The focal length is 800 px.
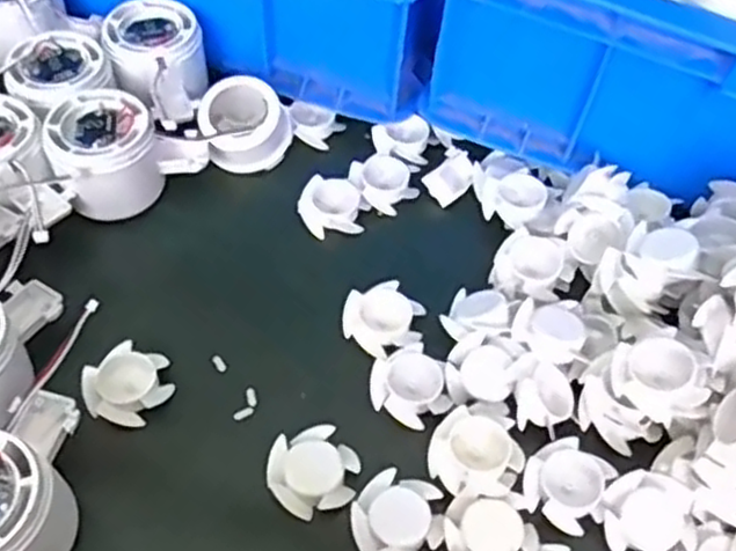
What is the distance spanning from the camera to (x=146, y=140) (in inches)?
16.99

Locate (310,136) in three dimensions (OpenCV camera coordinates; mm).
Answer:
(-36, -86, 495)

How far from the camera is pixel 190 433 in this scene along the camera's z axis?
379 millimetres

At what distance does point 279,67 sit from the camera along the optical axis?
1.663 feet

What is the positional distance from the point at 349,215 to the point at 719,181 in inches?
8.07

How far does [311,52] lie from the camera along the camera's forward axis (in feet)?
1.64

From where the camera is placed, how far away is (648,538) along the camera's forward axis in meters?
0.35

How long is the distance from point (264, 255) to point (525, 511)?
20.0 cm

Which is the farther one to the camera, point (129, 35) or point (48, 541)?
point (129, 35)

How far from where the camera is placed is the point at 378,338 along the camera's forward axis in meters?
0.41

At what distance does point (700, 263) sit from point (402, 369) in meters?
0.15

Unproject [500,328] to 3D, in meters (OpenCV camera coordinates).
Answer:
(0.066, 0.026, 0.396)

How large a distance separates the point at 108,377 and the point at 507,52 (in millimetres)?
268

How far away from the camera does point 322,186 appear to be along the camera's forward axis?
18.16 inches

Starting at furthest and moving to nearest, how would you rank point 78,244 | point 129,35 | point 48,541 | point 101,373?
point 129,35, point 78,244, point 101,373, point 48,541

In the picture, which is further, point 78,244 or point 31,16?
point 31,16

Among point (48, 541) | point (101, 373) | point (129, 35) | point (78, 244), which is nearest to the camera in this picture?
point (48, 541)

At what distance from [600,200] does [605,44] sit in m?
0.08

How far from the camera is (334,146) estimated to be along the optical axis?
1.643 feet

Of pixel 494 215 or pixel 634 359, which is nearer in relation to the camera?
pixel 634 359

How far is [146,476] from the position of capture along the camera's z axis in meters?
0.36

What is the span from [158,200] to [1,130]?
8.9 centimetres

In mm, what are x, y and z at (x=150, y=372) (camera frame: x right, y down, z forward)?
(-105, 47, 385)
